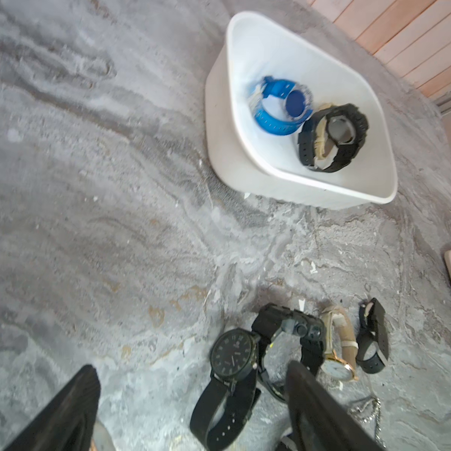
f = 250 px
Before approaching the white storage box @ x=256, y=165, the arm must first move five centimetres right and four centimetres up.
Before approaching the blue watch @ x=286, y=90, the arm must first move twelve centimetres right and nine centimetres up.
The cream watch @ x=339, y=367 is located twenty-three centimetres from the end effector's fingertips.
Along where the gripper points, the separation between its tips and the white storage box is fourteen centimetres.
